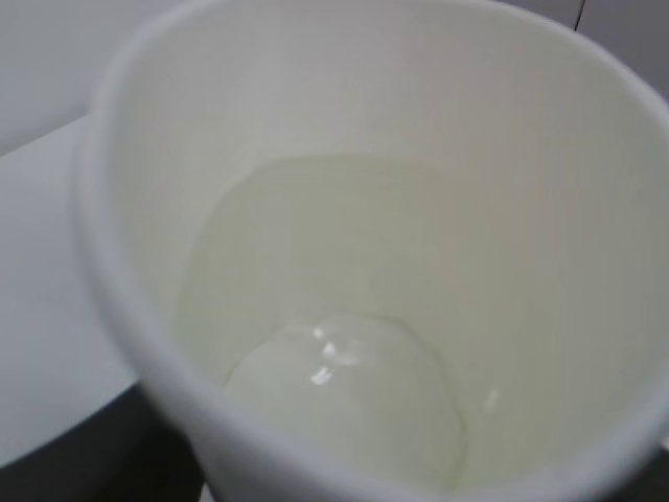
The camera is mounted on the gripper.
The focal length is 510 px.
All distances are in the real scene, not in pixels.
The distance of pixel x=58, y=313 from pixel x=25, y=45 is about 24.8 cm.
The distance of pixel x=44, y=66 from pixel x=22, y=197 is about 12.4 cm.
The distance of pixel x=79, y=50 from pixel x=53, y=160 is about 10.5 cm.
